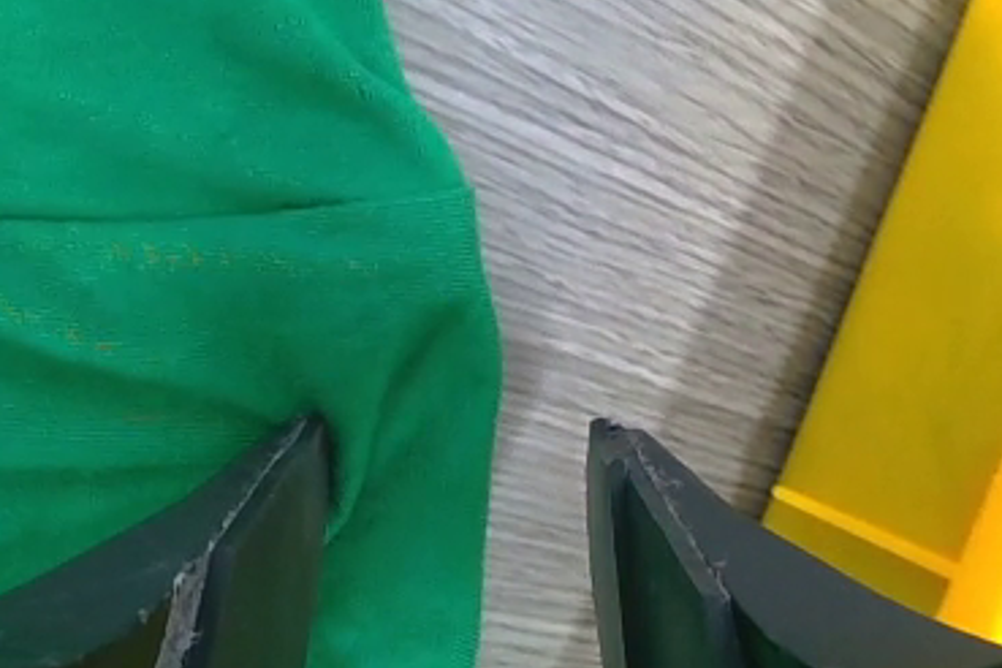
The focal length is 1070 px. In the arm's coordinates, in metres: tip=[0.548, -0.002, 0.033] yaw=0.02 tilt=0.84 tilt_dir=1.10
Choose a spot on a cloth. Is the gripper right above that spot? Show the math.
Cloth: at (25, 172)
Spot straight below the gripper: (422, 438)
Gap right in the picture ≈ -0.052 m
Gap up in the picture ≈ 0.039 m
Picture right, in the arm's axes = (cos(yaw), sin(yaw)) = (cos(0.02), sin(0.02)) = (1.000, 0.020)
Picture up, in the arm's axes = (-sin(yaw), cos(yaw)) = (-0.020, 1.000)
Move = gap right · picture right + gap up · picture up = -0.052 · (1.000, 0.020) + 0.039 · (-0.020, 1.000) = (-0.053, 0.038) m
Goal = tip + move = (0.548, -0.002) + (-0.053, 0.038) = (0.495, 0.036) m
Length of the move = √((-0.053)² + 0.038²) = 0.065 m
Lined up (within 0.02 m)? 0.065 ≥ 0.02, so no
